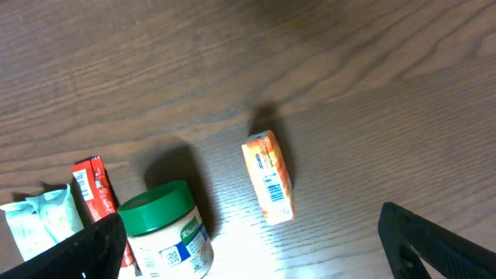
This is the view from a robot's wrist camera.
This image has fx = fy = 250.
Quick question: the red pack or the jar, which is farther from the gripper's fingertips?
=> The red pack.
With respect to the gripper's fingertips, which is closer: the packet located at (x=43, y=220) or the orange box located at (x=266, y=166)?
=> The orange box.
